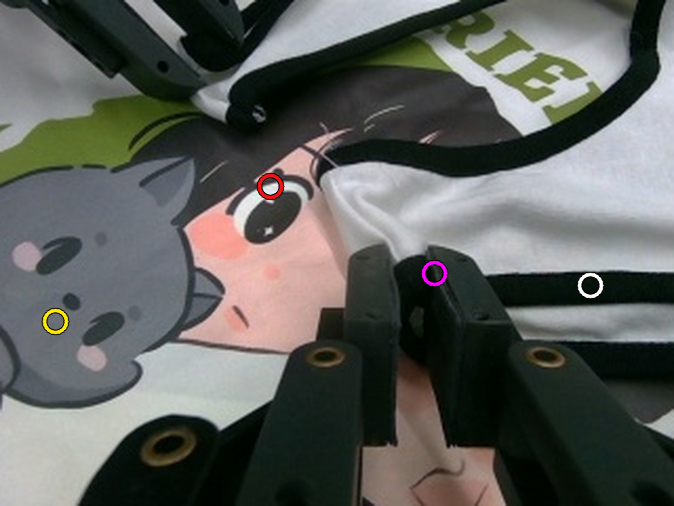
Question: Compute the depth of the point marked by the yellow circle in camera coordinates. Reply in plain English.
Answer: The estimated depth of the point marked by the yellow circle from the camera is 0.115 m.

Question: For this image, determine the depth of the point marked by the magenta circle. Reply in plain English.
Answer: The scene depth at the point marked by the magenta circle is 0.087 m.

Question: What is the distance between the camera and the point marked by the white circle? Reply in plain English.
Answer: The camera is separated from the point marked by the white circle by 0.094 m.

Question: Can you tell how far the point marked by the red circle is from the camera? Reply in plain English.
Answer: Seen from the camera, the point marked by the red circle lies at a depth of 0.131 m.

